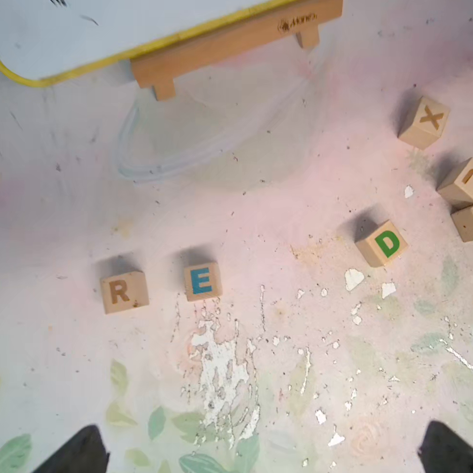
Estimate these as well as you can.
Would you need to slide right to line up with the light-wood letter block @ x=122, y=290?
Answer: no
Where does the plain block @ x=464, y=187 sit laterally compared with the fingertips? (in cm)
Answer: right: 18.5cm
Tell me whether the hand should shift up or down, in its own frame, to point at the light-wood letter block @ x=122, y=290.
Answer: down
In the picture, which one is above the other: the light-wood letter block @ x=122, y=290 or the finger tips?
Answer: the light-wood letter block @ x=122, y=290
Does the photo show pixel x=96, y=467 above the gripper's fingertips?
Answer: no
